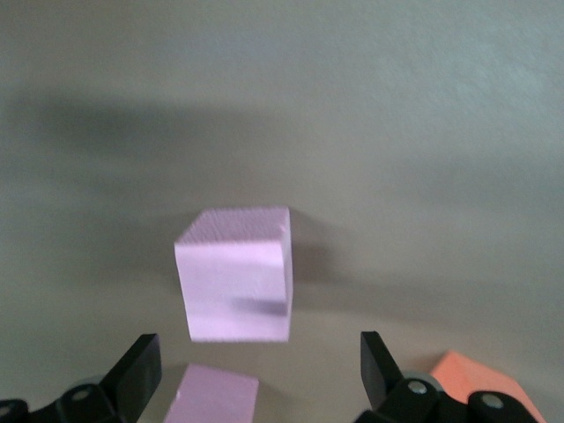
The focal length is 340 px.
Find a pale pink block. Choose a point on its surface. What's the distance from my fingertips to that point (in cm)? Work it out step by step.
Where the fingertips would meet: pixel (261, 337), depth ≈ 16.4 cm
Pale pink block: pixel (198, 391), depth ≈ 27.4 cm
Forward = object depth − fingertip depth = 27.4 − 16.4 = 11.0 cm
Right of the fingertips ≈ -5.8 cm
Down from the fingertips ≈ 8.5 cm
Total distance = √(forward² + right² + down²) = √(11.0² + (-5.8)² + 8.5²) = 15.1 cm
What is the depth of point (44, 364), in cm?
29.7
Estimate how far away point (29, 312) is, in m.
0.280
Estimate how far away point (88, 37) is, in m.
0.209
